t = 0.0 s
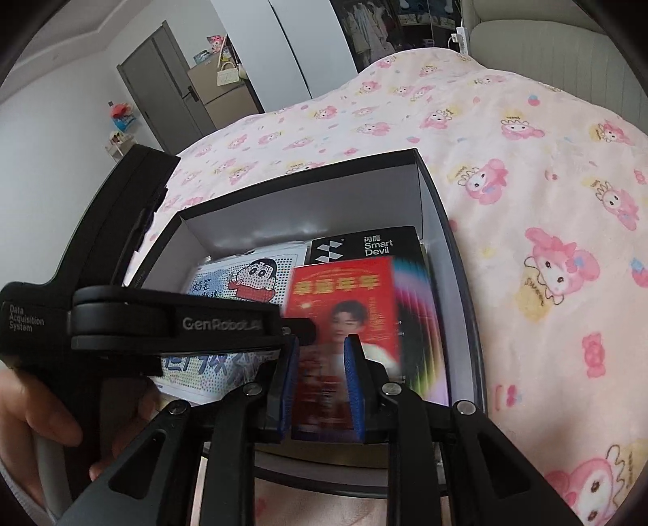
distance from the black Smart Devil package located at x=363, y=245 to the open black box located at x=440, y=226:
9 centimeters
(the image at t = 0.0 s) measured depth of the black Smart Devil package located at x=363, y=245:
23 centimeters
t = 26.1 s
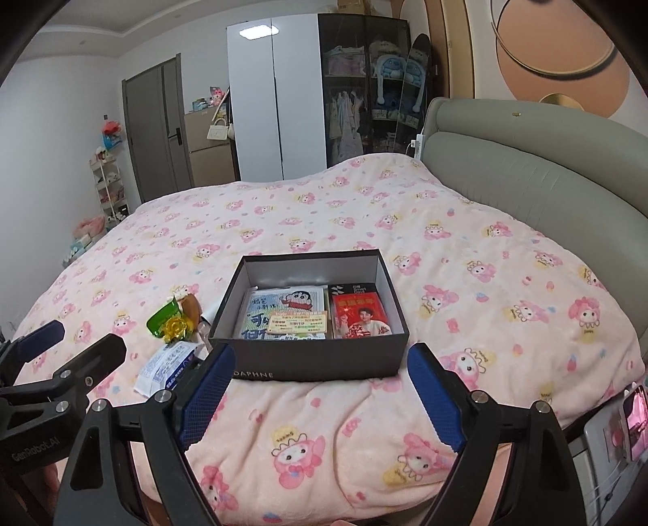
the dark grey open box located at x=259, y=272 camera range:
55 centimeters
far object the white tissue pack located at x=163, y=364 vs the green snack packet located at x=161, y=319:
The green snack packet
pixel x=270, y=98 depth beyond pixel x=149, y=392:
132 centimeters
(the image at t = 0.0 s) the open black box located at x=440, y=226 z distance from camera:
14 centimeters
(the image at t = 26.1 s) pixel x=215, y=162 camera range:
201 centimeters
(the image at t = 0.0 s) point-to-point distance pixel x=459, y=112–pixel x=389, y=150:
18 centimeters
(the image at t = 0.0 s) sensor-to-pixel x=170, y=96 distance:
182 centimeters
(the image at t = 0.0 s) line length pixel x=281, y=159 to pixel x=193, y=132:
254 centimeters
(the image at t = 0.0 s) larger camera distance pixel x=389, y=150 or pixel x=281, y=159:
Pixel x=281, y=159
